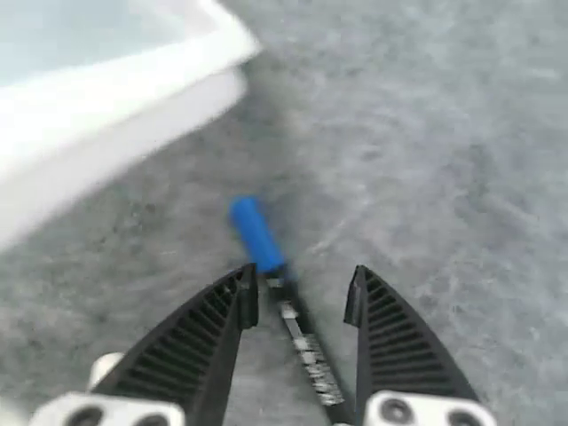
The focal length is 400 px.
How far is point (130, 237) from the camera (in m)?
0.136
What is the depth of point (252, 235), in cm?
13.7
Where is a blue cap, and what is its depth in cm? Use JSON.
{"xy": [255, 233], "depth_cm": 13.6}
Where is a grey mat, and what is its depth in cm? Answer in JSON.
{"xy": [445, 133], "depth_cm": 16.1}
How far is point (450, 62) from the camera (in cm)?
16.6
